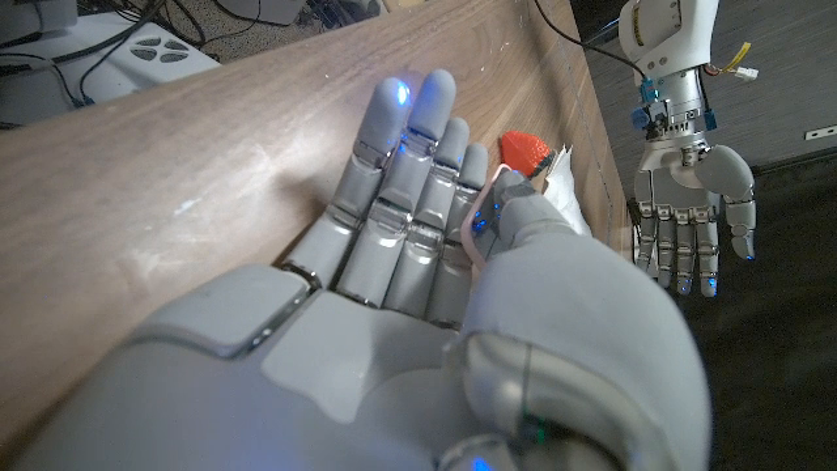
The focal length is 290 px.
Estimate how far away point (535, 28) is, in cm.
44.0
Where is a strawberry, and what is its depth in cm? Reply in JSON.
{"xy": [526, 148], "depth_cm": 26.7}
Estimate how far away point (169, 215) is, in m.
0.098
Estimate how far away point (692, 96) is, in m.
0.349
